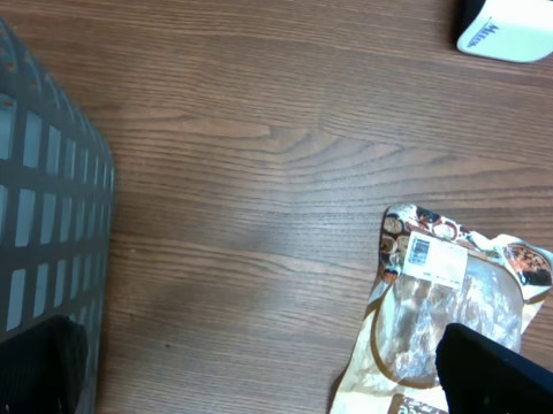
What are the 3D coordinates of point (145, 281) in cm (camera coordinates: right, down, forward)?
(-12.2, 6.9, 34.3)

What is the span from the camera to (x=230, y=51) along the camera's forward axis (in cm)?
36.4

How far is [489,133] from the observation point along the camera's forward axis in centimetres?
38.2

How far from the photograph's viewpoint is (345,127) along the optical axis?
36.9 centimetres

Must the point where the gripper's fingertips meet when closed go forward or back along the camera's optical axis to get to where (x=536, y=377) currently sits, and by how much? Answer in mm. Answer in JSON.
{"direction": "back", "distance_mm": 27}

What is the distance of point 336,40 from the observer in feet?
1.228

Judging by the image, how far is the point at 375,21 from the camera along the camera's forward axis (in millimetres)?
379

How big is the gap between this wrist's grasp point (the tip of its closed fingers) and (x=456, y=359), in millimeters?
48

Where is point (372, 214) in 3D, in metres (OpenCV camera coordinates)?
(0.092, 0.007, 0.366)

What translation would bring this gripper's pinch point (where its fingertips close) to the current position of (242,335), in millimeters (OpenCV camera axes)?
(-27, 86, 253)

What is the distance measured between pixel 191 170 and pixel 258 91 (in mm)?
101

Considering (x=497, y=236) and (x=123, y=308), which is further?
(x=497, y=236)

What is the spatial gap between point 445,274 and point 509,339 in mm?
74

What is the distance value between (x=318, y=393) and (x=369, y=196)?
193mm

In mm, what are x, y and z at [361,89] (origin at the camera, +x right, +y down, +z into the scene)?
(83, -116, 373)

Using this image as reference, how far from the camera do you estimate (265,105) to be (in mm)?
364

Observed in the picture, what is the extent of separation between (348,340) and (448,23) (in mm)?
332

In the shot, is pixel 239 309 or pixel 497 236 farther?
pixel 497 236

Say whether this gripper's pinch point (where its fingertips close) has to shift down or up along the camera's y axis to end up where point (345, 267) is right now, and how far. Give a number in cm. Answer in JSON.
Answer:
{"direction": "down", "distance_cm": 2.4}

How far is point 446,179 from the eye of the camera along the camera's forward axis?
37.5 centimetres

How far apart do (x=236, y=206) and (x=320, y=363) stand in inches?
6.63

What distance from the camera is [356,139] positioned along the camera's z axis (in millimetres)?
370

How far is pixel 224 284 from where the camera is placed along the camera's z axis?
0.350 meters

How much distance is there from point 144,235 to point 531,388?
0.326 m
